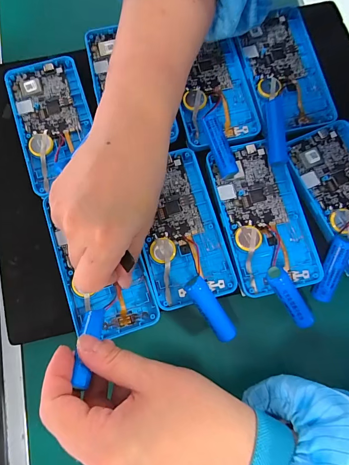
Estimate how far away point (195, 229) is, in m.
0.242
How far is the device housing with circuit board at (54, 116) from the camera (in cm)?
27.0
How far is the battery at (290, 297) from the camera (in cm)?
22.2
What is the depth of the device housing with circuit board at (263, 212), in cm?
24.5
